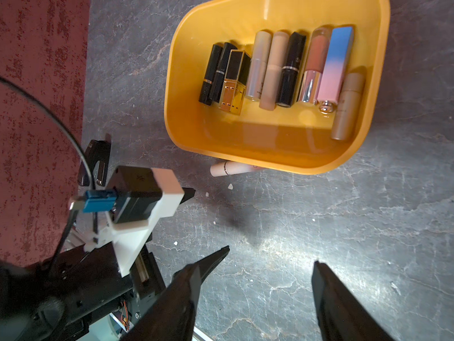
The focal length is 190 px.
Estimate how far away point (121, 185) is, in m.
0.138
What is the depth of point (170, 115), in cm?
26.3
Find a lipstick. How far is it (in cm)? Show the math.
Pixel: (339, 50)
Edges: (324, 66), (345, 71)
Apparent span = √((345 − 324)² + (71 − 66)²) = 22 px
True span ≈ 2.1 cm
Depth = focal length × true span ÷ apparent span = 190 × 2.1 ÷ 22 = 18.1 cm
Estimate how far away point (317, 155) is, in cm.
22.2
